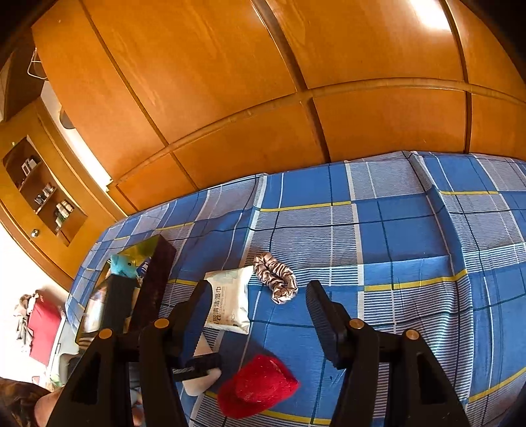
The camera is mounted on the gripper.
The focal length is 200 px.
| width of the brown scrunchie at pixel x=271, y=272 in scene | 4 centimetres |
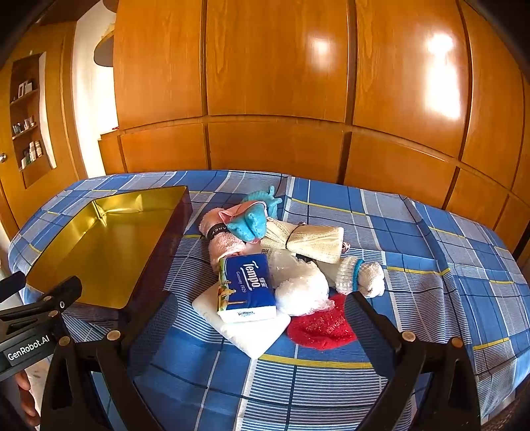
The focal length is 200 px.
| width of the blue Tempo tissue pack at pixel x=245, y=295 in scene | 5 centimetres |
